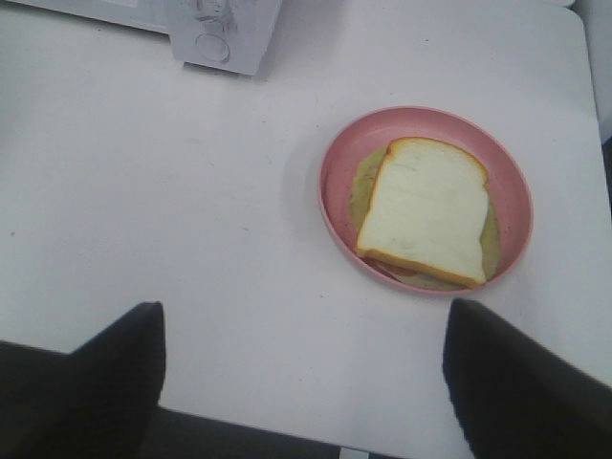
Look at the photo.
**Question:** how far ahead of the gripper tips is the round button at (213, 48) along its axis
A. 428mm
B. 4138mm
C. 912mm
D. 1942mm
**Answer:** A

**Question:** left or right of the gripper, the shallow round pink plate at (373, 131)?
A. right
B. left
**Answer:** A

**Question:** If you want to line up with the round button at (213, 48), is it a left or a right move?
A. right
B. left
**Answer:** B

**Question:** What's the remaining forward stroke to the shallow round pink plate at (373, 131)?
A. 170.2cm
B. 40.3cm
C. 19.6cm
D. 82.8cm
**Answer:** B

